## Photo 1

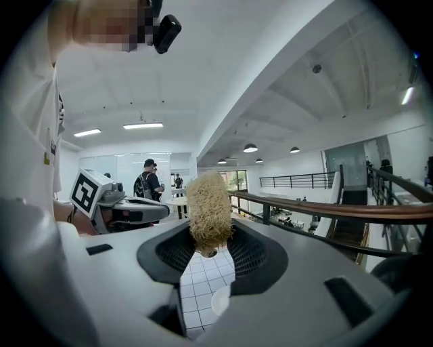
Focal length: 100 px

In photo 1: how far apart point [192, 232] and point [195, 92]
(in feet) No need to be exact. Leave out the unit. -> 11
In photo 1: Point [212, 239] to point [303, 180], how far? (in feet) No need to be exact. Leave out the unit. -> 22
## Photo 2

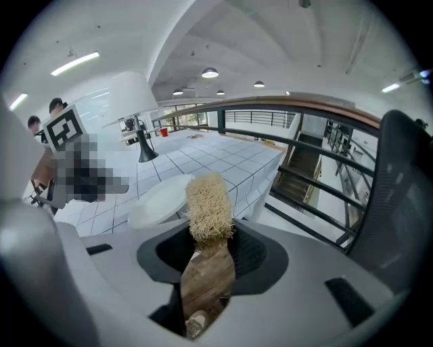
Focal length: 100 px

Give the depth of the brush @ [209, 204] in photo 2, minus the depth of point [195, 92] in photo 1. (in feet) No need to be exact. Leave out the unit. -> -8
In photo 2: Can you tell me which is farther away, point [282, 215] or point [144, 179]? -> point [282, 215]
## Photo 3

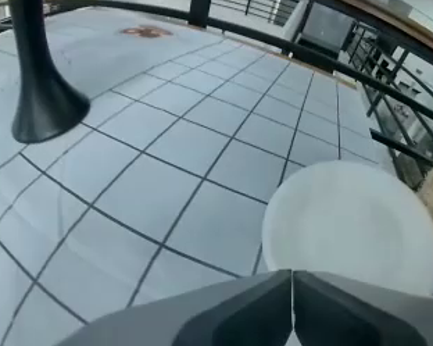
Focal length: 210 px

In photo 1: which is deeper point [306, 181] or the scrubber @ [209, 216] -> point [306, 181]
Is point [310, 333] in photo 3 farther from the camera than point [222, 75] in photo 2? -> nope
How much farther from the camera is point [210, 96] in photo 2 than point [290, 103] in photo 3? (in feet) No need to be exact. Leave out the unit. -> 17
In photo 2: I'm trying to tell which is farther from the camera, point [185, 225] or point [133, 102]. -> point [133, 102]
